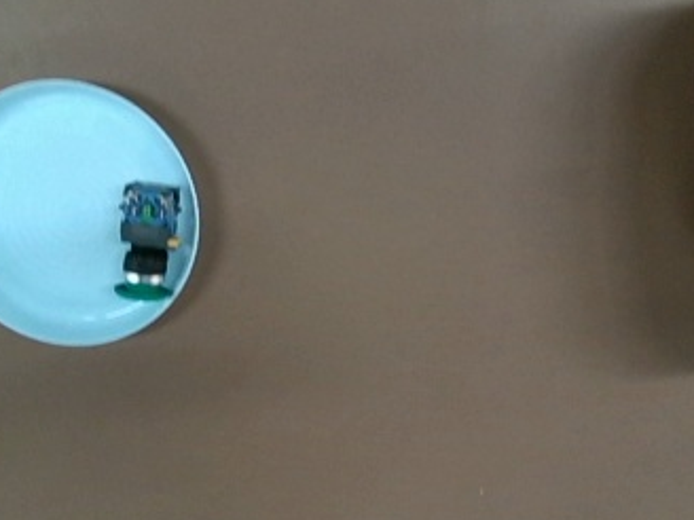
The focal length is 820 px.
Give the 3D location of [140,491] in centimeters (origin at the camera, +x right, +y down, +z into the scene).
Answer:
(-15.8, 17.7, 62.9)

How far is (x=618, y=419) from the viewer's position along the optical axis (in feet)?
1.957

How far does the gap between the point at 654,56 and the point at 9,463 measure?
553 mm

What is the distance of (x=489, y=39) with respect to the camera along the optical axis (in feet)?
1.764

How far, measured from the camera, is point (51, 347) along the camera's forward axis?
1.985 feet

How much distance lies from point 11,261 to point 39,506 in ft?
0.643

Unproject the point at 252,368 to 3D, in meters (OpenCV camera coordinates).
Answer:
(-0.069, 0.079, 0.601)

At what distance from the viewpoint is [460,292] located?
579mm

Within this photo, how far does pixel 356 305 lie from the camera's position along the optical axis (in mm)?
585

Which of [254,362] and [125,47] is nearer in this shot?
[125,47]

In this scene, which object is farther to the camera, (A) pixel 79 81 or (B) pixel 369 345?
(B) pixel 369 345

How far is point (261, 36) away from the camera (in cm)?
54.4

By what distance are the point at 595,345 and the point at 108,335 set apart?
1.129ft

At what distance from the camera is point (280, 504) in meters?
0.625

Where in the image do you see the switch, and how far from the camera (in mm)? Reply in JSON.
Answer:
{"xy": [147, 244], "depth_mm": 547}

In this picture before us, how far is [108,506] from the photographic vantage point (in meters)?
0.633

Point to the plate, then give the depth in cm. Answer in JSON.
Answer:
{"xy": [26, 208], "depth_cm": 58.0}

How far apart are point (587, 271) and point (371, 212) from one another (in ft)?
0.512
